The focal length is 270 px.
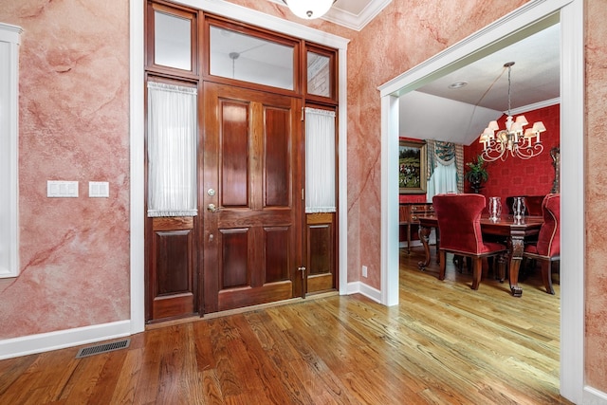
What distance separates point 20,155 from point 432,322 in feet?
10.8

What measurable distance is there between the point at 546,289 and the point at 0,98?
199 inches

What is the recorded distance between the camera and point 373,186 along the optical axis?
2867 mm

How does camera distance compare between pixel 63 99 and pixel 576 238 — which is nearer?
pixel 576 238

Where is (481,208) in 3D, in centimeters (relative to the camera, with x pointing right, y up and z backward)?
(193, -6, -297)

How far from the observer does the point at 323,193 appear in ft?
9.68

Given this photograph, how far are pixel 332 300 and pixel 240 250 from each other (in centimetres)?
108

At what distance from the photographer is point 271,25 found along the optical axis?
2643 mm

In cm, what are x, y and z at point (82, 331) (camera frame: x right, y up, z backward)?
(-161, -94, -201)

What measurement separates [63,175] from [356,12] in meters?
3.06

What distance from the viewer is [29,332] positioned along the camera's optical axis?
6.19ft

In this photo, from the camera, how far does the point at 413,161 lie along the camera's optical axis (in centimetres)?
622

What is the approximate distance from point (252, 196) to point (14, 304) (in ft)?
5.95

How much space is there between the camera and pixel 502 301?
9.13 ft

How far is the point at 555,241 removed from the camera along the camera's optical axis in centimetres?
291

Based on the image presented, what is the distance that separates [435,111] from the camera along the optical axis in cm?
561

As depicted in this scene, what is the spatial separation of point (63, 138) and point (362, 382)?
255cm

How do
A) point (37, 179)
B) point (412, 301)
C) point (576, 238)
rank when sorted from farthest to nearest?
point (412, 301), point (37, 179), point (576, 238)

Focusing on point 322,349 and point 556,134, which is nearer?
point 322,349

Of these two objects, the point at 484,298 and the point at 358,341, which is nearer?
the point at 358,341

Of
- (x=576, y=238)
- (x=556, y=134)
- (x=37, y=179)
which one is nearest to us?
(x=576, y=238)

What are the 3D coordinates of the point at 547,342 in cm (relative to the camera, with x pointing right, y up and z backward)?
(177, -101, -198)

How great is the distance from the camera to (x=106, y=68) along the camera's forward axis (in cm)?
207
